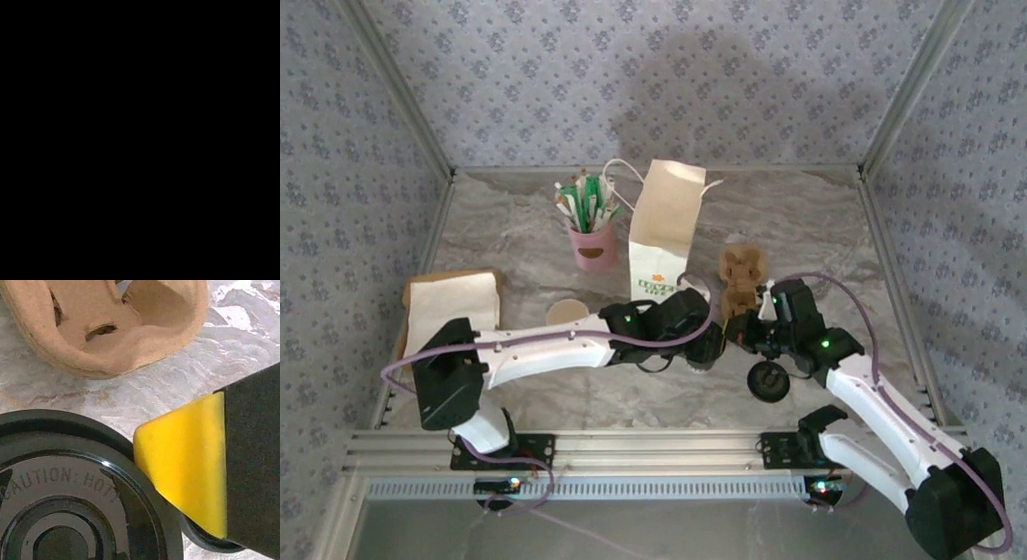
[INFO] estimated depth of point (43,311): 0.175 m
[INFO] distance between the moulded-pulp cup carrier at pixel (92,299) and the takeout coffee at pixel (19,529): 0.165 m
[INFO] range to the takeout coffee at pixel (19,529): 0.102 m
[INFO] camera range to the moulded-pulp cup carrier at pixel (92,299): 0.232 m
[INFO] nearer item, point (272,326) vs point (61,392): point (61,392)
